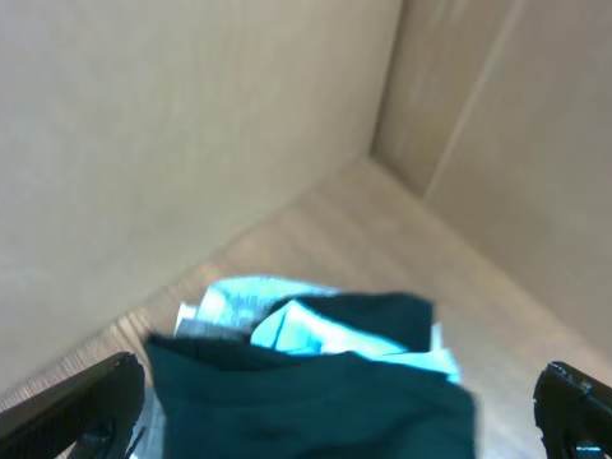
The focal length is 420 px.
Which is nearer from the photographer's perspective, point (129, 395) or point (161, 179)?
point (129, 395)

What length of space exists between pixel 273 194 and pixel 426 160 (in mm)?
202

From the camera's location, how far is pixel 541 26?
0.33 m

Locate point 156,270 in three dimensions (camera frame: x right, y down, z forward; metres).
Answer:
(-0.162, 0.045, 0.469)

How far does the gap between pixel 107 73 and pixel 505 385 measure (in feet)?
1.61

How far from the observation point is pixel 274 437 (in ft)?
1.20

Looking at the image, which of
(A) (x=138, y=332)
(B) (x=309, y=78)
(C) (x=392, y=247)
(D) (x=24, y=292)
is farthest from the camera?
(C) (x=392, y=247)

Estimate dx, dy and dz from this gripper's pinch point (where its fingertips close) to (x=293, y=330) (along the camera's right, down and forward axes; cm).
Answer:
(-1.8, 6.2, 29.8)

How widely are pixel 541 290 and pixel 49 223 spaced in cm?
52.2

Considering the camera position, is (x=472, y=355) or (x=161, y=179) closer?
(x=161, y=179)

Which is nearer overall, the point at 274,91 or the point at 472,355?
the point at 274,91

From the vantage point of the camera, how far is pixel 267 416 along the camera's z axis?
1.211 ft

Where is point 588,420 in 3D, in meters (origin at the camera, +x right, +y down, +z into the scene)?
(0.052, 0.035, 0.071)

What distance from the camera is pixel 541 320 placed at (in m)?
0.50

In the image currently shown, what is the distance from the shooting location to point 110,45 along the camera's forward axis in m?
0.27

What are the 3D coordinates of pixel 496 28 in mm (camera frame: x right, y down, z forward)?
(173, -183, 360)

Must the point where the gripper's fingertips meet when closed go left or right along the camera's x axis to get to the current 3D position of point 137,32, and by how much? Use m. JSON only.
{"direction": "left", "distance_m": 0.115}

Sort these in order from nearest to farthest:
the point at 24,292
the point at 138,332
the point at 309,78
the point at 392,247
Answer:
1. the point at 24,292
2. the point at 309,78
3. the point at 138,332
4. the point at 392,247

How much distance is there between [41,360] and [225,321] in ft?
0.61

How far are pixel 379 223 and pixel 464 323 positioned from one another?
0.17 m

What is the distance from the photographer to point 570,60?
324 millimetres

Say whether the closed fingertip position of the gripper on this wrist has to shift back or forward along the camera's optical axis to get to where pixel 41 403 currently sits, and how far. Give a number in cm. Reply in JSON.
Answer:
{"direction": "back", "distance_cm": 2.4}

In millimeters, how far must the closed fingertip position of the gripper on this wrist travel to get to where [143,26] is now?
267

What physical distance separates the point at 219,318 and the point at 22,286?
0.17 m

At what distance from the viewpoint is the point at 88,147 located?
30.7 centimetres

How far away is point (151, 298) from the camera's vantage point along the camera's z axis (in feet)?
1.61

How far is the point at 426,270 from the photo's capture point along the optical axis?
1.751 feet
